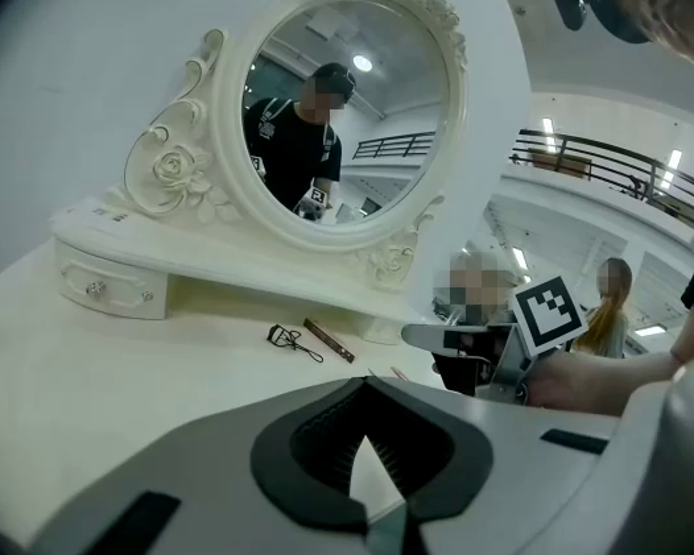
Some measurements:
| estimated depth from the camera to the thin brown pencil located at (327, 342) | 15 inches |
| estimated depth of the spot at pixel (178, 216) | 11 inches |
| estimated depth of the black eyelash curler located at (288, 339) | 12 inches |
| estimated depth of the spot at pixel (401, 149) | 163 inches |
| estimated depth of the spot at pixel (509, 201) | 86 inches |
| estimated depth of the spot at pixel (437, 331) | 8 inches |
